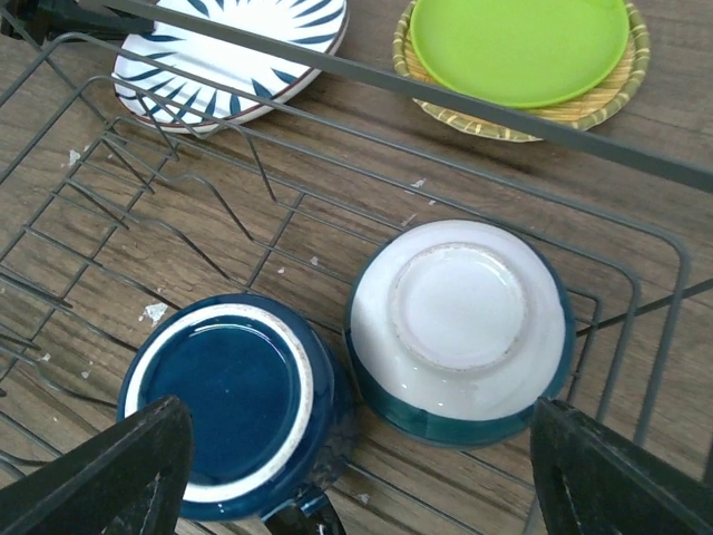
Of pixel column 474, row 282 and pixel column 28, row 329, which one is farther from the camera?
Pixel column 28, row 329 is further away.
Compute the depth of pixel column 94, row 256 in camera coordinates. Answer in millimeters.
Its depth is about 311 mm.
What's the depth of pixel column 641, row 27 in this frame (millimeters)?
Approximately 306 mm.
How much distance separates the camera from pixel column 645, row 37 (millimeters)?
Around 303 mm.
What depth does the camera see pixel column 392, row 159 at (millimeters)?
Somewhere near 313 mm.
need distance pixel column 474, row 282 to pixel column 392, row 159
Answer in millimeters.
I get 156 mm.
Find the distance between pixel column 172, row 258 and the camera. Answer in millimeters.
Its depth is about 304 mm.
